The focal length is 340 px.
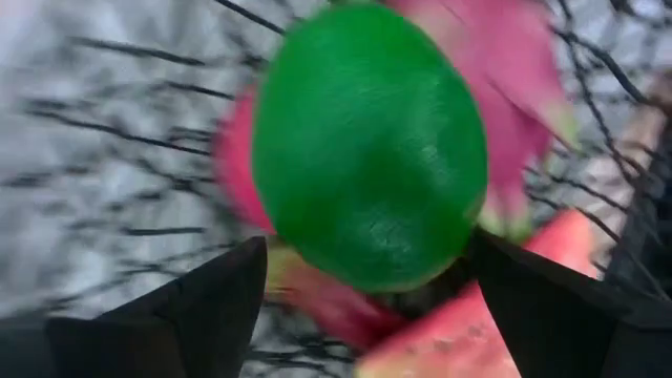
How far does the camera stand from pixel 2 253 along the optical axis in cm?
14.0

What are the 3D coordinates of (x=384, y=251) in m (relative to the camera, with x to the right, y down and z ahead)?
(0.014, 0.018, 0.105)

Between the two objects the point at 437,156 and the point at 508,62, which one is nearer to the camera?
the point at 437,156

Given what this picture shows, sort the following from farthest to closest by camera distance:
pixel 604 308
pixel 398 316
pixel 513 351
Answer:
pixel 398 316 → pixel 513 351 → pixel 604 308

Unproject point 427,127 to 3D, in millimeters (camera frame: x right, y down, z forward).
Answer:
(25, -18, 95)

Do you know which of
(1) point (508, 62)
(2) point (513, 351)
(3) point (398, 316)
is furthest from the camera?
(3) point (398, 316)

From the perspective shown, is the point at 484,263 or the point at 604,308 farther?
the point at 484,263

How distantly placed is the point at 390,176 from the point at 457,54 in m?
0.064

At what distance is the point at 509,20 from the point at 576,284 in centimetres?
10.4

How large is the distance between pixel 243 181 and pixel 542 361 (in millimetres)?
115

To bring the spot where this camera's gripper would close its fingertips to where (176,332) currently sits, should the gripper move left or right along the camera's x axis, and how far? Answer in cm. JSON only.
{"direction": "left", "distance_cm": 3.8}

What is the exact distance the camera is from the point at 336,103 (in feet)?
0.311

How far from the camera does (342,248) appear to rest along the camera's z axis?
107 millimetres

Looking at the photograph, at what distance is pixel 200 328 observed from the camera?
0.215 ft

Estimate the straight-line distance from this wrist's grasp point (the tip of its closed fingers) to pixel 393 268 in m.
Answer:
0.009

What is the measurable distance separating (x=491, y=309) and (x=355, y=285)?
0.042m

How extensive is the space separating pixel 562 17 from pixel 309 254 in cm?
16.8

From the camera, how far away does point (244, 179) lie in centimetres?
13.9

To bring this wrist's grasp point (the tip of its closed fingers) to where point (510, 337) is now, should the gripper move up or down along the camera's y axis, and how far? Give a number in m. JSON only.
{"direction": "down", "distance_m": 0.019}

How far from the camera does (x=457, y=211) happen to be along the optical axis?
0.102 metres

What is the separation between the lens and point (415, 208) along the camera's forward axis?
3.95 inches

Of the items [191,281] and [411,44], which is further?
[411,44]

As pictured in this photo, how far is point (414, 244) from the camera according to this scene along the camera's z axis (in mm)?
104

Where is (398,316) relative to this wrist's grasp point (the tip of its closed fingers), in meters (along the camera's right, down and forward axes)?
(0.018, 0.040, 0.052)

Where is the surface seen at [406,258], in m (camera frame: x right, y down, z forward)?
(0.021, 0.021, 0.105)

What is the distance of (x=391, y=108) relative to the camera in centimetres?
9.4
